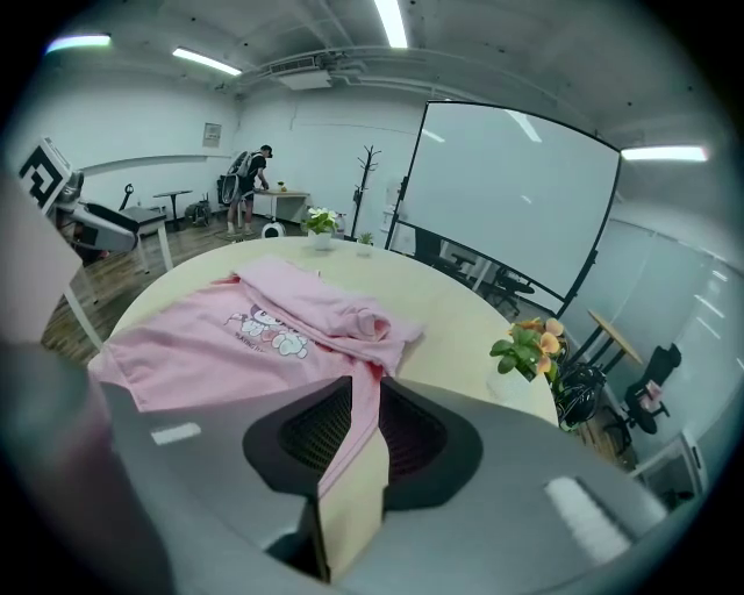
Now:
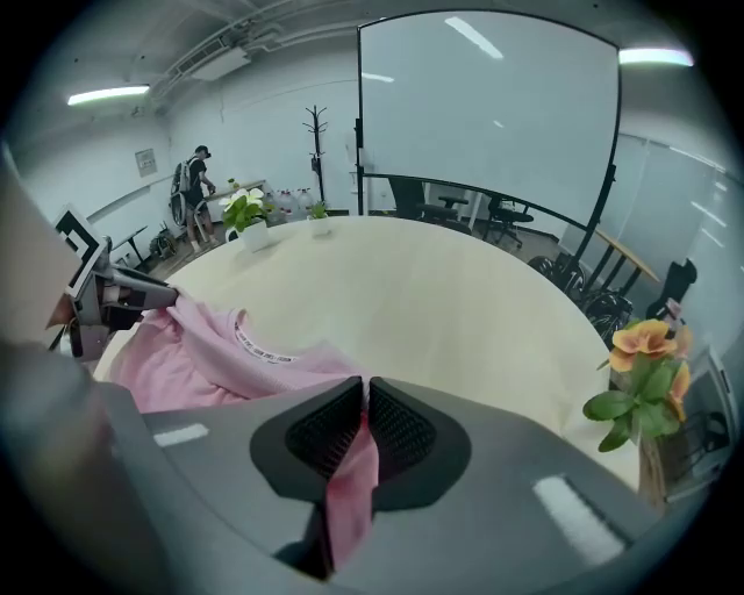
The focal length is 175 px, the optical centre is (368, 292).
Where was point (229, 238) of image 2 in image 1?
[266, 233]
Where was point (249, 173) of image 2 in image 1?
[297, 183]
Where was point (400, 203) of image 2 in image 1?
[418, 250]
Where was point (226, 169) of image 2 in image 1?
[280, 172]
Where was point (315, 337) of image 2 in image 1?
[360, 301]
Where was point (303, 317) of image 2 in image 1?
[353, 292]
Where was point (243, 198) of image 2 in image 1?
[326, 214]
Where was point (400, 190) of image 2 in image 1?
[422, 240]
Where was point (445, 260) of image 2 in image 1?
[438, 291]
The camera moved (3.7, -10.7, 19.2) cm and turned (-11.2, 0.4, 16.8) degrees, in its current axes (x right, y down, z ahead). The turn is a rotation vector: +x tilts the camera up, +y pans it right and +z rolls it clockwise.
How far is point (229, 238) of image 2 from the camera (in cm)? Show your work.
Same point in image 1: (266, 233)
Lens distortion: too large to triangulate
Estimated depth ≈ 166.2 cm
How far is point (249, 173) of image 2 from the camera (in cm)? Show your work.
Same point in image 1: (297, 183)
Lens distortion: too large to triangulate
Estimated depth ≈ 243.0 cm
